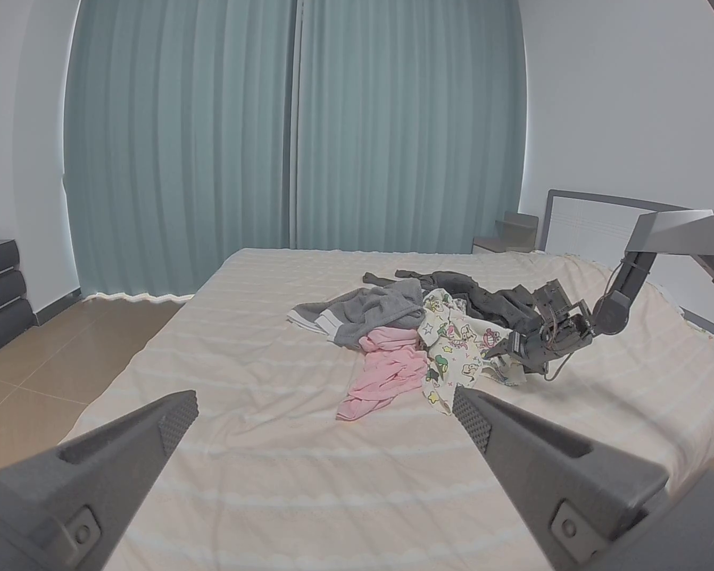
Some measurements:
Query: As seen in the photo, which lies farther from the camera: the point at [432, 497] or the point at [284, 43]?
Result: Of the point at [432, 497] and the point at [284, 43], the one farther from the camera is the point at [284, 43].
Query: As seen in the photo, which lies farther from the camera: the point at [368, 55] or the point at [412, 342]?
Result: Of the point at [368, 55] and the point at [412, 342], the one farther from the camera is the point at [368, 55].
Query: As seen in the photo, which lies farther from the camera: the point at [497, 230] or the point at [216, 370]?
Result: Of the point at [497, 230] and the point at [216, 370], the one farther from the camera is the point at [497, 230].
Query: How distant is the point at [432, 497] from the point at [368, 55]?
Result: distance from the point at [368, 55] to the point at [432, 497] is roughly 1.97 meters
